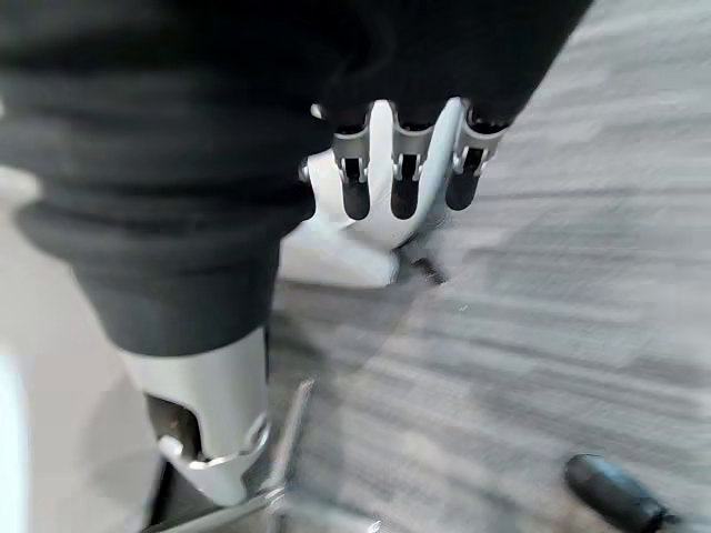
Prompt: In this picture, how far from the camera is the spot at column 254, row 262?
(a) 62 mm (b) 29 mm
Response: a

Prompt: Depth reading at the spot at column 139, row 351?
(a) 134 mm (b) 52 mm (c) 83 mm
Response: c

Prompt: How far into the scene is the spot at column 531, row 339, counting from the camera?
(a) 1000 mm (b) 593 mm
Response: b

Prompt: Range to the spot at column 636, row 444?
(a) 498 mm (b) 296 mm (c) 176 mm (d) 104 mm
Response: a

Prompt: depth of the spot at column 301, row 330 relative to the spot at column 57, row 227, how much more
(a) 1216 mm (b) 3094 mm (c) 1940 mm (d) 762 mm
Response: d

